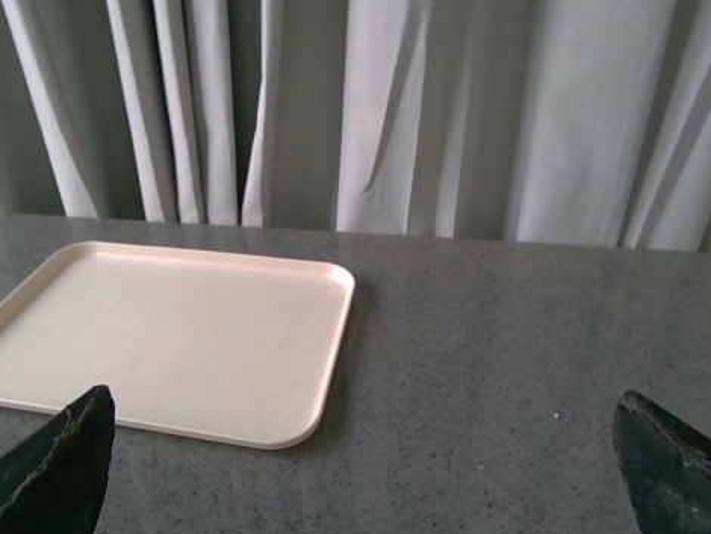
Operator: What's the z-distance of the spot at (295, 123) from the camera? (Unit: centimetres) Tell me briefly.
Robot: From where the picture was taken, the spot at (295, 123) is about 60.8 cm away.
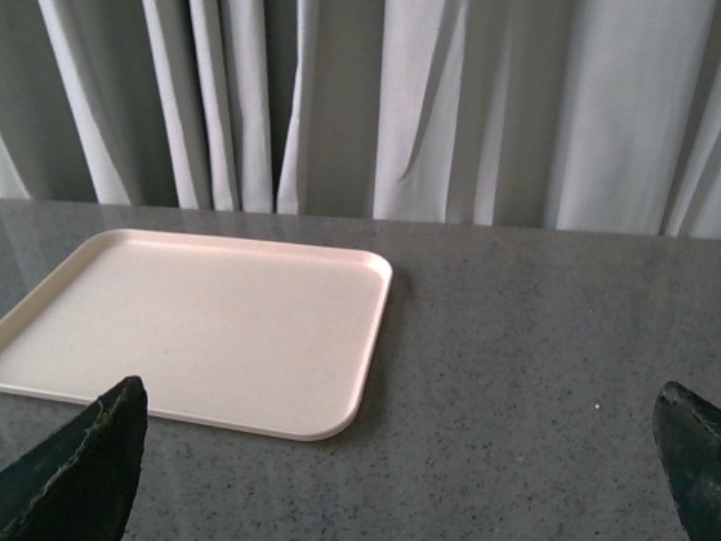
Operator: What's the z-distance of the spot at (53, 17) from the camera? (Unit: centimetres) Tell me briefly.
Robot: From where the picture was taken, the spot at (53, 17) is about 56.0 cm away.
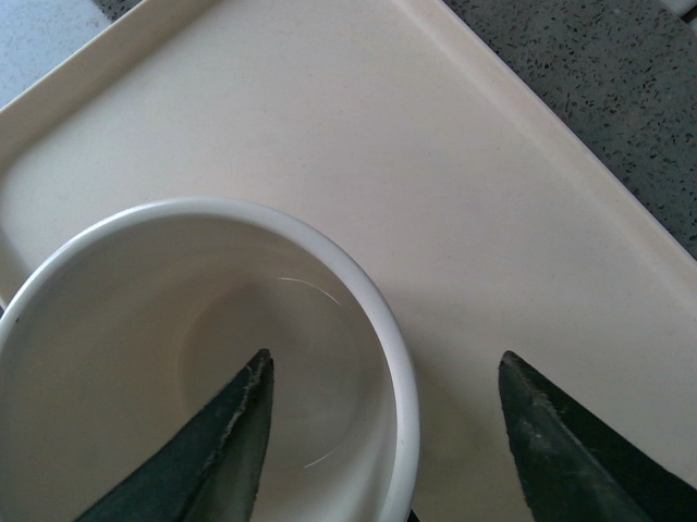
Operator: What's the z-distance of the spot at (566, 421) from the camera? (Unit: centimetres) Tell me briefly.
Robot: From where the picture was taken, the spot at (566, 421) is about 7.5 cm away.
